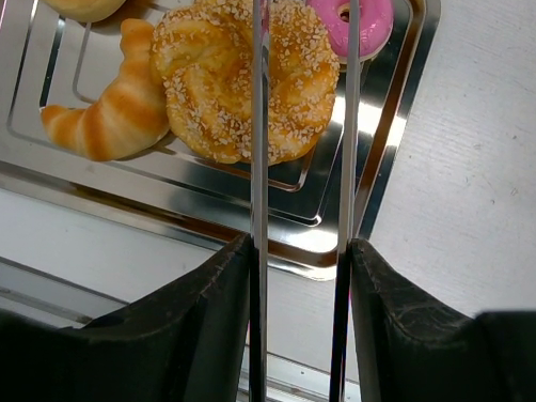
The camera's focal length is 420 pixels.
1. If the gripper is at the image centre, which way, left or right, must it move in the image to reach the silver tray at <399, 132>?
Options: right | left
right
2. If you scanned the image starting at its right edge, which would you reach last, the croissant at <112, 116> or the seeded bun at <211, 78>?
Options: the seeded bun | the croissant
the croissant
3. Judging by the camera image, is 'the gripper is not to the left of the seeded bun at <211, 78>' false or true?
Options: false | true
true
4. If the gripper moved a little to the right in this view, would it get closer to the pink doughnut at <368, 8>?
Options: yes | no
yes
